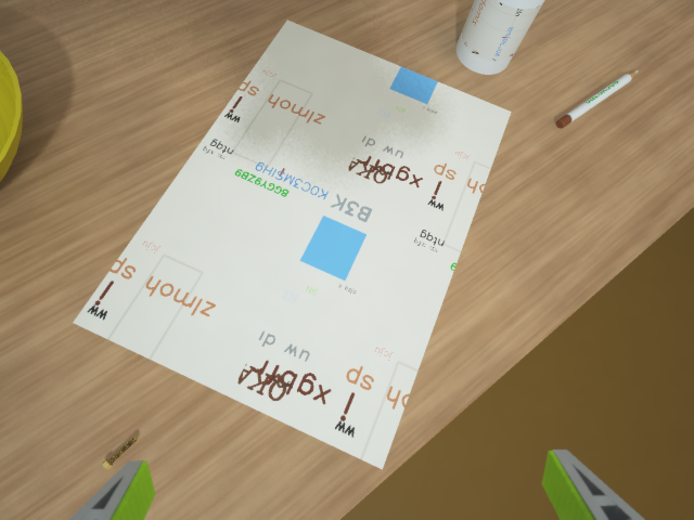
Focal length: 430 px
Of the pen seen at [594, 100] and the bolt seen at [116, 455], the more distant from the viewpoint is the pen.
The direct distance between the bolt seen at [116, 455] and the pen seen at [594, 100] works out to 0.44 meters.
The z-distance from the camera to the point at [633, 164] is 0.35 meters.
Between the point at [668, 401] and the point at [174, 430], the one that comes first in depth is the point at [174, 430].
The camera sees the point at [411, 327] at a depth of 0.28 meters.
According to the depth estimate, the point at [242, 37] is 0.36 meters from the camera.
